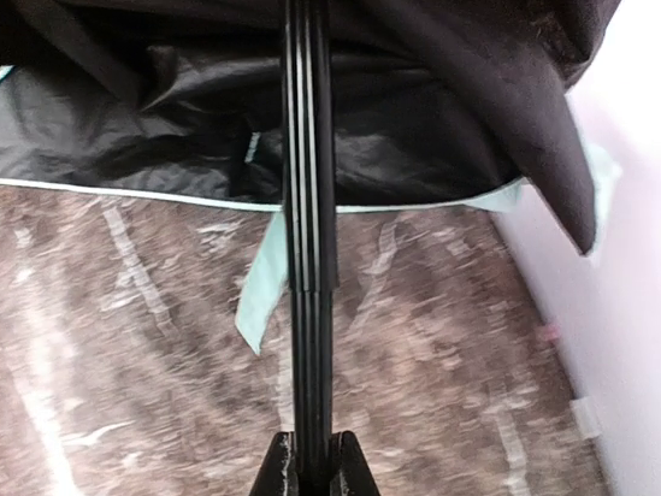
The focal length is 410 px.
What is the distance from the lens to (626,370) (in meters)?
0.433

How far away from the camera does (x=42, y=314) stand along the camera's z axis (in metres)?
0.357

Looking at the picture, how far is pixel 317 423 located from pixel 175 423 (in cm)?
33.9

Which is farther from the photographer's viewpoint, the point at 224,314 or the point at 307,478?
the point at 224,314

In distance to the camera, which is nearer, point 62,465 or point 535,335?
point 62,465

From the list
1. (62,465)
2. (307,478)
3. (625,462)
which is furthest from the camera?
(625,462)

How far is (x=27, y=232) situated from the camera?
1.276 ft

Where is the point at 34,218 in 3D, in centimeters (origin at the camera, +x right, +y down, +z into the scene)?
(-34.9, -3.3, 39.9)

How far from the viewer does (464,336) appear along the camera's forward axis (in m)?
0.475

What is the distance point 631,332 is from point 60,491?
2.175 ft

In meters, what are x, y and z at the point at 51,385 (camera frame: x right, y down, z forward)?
(-0.275, 0.139, 0.328)

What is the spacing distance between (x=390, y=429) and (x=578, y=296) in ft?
1.043

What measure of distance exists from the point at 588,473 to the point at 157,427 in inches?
21.06

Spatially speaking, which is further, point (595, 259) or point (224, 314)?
point (595, 259)

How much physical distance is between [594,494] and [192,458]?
1.678 ft

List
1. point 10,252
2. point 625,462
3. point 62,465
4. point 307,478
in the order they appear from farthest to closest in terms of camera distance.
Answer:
point 625,462 → point 10,252 → point 62,465 → point 307,478

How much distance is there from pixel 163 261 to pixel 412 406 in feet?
1.023

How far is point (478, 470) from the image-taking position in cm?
40.0

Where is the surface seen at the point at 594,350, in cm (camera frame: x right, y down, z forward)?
(36.5, 14.3, 48.0)

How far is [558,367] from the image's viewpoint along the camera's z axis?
0.488m

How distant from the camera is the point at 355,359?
428 mm

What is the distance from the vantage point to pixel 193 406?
363mm

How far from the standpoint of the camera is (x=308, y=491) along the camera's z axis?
7.5cm
